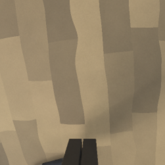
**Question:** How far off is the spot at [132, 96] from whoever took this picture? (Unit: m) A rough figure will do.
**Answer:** 0.13 m

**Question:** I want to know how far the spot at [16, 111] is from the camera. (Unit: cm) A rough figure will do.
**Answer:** 14 cm

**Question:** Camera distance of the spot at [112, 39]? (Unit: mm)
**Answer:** 119 mm

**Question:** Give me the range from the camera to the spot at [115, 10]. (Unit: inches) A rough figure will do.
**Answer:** 4 in

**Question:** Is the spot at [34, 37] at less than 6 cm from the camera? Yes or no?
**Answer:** No

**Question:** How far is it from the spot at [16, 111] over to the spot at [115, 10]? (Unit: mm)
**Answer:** 96 mm

